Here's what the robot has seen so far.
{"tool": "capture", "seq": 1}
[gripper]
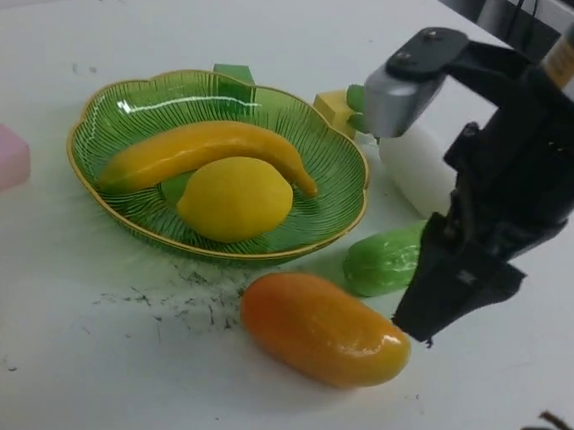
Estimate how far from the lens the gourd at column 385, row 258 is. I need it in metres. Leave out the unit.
0.584
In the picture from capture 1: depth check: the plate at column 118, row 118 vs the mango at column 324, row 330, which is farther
plate
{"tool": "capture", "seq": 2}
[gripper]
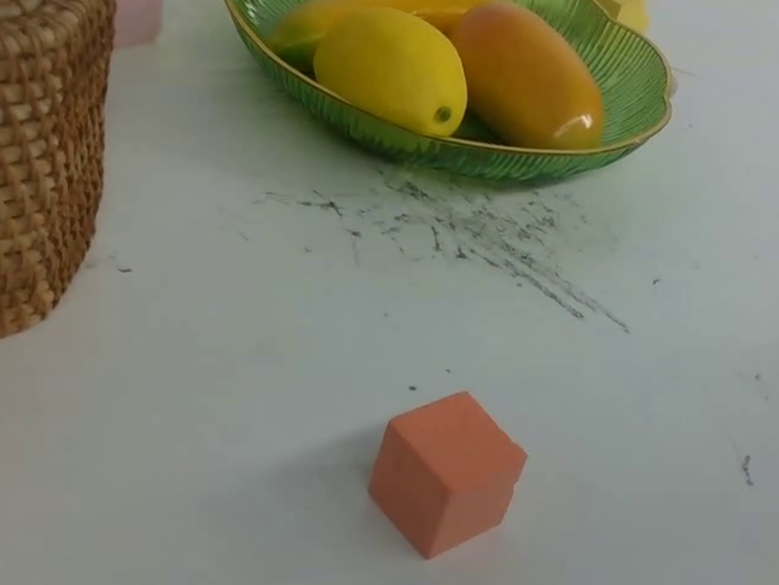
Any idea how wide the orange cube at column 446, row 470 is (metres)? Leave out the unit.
0.048
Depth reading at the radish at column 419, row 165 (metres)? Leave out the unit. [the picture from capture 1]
0.670
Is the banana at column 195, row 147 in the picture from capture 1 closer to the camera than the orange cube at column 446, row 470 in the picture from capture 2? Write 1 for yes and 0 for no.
0
